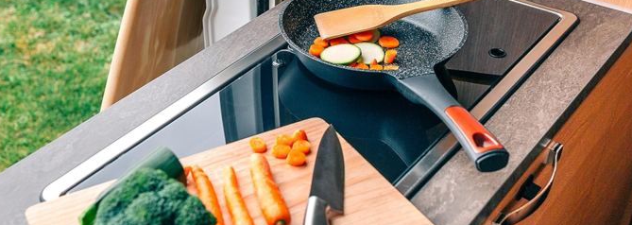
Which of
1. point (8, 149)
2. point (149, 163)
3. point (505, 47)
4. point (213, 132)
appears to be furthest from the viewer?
point (8, 149)

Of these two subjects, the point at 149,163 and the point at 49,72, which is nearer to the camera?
the point at 149,163

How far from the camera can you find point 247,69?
1061 mm

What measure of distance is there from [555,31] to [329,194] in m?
0.56

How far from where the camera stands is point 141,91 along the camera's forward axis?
1010mm

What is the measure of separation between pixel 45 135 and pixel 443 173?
172cm

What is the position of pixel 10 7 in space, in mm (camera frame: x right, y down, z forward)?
(-1106, -381, 2865)

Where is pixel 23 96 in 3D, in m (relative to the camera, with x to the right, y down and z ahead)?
(-0.91, -0.05, 2.46)

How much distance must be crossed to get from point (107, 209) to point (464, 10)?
0.74 m

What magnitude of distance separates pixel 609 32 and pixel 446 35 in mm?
265

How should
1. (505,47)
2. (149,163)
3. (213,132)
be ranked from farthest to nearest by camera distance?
1. (505,47)
2. (213,132)
3. (149,163)

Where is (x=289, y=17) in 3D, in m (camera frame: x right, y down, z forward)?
(-0.04, -0.13, 1.10)

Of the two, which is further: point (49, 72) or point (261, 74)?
point (49, 72)

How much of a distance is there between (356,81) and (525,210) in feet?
0.85

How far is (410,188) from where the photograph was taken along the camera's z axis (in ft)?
2.84

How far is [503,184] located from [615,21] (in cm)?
47

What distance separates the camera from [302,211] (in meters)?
0.79

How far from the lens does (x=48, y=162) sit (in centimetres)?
89

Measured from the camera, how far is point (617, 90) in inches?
50.4

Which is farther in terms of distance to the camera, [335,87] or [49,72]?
[49,72]

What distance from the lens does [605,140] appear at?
4.43 feet

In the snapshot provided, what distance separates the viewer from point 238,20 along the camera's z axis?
4.74 ft

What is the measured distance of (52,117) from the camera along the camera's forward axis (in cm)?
239
